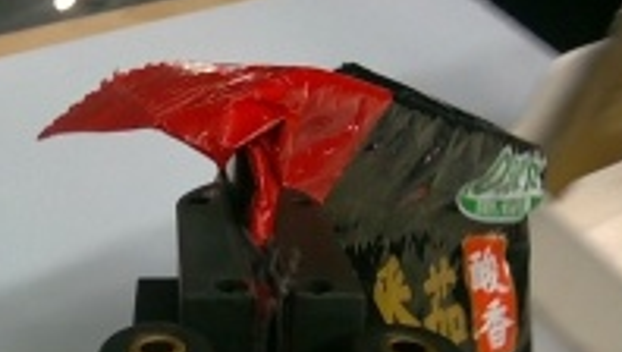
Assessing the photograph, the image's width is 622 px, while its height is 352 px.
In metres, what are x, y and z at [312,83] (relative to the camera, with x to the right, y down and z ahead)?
(0.000, -0.015, 0.112)

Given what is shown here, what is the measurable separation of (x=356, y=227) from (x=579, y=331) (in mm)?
221

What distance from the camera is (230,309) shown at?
0.077m

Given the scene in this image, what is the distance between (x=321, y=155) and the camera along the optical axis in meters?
0.116

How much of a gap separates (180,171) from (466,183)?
0.671 ft

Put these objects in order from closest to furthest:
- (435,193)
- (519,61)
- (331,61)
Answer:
1. (435,193)
2. (331,61)
3. (519,61)

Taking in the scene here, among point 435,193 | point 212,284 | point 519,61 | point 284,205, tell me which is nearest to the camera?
point 212,284

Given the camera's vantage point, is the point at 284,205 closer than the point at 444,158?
Yes

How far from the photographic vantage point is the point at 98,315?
247 mm

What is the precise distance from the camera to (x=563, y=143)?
1.069 feet

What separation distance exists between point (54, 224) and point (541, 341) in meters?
0.217

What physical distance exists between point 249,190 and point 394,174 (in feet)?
0.108

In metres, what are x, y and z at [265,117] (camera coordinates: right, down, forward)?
(-0.007, -0.009, 0.107)

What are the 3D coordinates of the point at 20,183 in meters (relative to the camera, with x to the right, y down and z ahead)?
(-0.125, 0.003, 0.278)

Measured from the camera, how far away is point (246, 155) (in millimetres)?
106

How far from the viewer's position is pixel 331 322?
7.9 centimetres

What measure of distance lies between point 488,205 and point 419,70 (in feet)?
1.059

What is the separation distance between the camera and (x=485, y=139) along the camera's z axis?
13.4cm

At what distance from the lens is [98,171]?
29.8cm

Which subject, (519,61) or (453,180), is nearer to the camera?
(453,180)

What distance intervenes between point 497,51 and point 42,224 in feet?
1.121

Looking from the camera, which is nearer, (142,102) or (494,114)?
(142,102)

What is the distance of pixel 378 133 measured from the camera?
12.1cm
